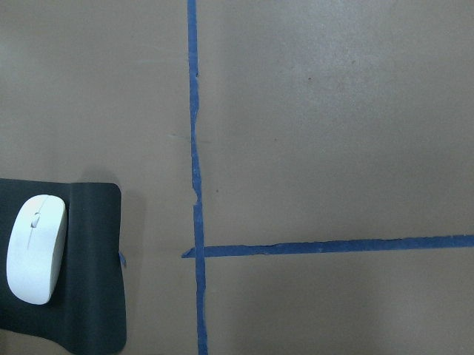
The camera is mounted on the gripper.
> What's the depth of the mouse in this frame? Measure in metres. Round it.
0.35
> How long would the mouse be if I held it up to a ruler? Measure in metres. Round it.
0.11
